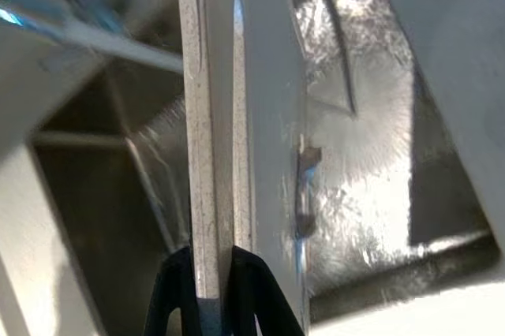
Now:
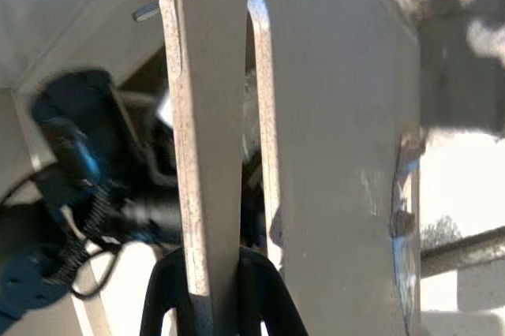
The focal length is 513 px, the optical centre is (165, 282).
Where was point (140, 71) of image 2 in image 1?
[60, 113]
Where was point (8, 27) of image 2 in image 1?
out of view
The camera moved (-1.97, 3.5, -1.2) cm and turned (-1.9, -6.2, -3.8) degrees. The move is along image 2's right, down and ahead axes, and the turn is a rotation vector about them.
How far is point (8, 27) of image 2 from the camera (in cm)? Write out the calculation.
In image 1: out of view, so can't triangulate
Depth by eye ~ 75.1 cm
